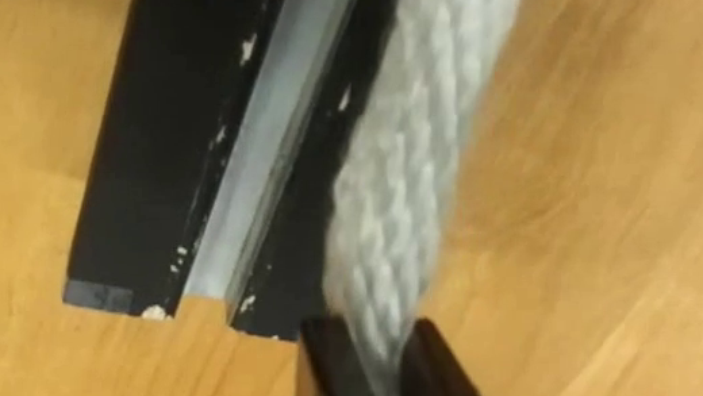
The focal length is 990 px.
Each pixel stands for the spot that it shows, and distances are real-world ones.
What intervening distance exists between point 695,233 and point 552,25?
88 millimetres

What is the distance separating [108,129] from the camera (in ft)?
0.670

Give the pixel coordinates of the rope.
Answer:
(449, 47)

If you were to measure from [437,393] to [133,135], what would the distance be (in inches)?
3.68

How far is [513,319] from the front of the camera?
326mm

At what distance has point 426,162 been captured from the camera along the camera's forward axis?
0.521ft

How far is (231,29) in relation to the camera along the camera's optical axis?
0.195 metres

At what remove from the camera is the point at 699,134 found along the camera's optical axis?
296 millimetres

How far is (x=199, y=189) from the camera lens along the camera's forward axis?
213mm

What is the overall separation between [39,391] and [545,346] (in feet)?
0.548

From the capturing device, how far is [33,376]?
31.0 cm

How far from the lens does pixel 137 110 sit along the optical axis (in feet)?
0.661

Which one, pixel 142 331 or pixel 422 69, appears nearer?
pixel 422 69

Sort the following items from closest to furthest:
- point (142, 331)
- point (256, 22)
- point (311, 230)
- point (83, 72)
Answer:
point (256, 22) → point (311, 230) → point (83, 72) → point (142, 331)

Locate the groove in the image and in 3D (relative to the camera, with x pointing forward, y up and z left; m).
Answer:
[276,95], at (0.205, 0.021, 0.016)

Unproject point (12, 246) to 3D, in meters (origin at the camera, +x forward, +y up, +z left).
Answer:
(0.281, -0.014, 0.100)

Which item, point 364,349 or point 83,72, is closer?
point 364,349

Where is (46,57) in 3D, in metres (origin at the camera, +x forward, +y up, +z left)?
(0.251, 0.037, 0.079)

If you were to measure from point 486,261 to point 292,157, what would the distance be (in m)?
0.115
